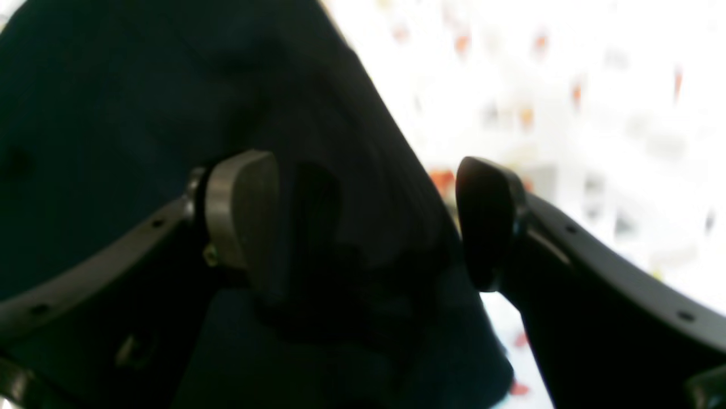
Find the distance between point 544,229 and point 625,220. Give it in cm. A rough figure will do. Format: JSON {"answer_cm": 7}
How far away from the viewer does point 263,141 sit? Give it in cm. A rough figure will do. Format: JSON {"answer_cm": 12}
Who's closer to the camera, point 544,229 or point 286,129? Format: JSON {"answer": "point 544,229"}
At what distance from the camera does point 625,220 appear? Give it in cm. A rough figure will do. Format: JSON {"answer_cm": 11}
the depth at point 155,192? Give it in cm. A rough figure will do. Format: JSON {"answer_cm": 14}
